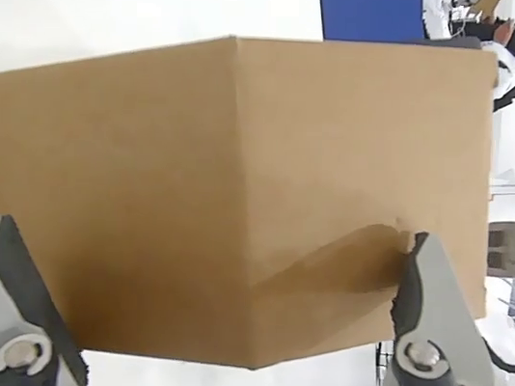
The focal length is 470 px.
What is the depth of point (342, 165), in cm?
11.4
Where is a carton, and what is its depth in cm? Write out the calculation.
Location: (236, 194)
Edge pixels: (232, 38), (232, 366)
Apparent span = 366 - 38 = 328 px
Physical span ≈ 7.6 cm
Distance from the camera = focal length × physical span / apparent span = 470 × 7.6 / 328 = 10.9 cm
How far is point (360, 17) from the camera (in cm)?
106.0
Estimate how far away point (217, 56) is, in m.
0.099
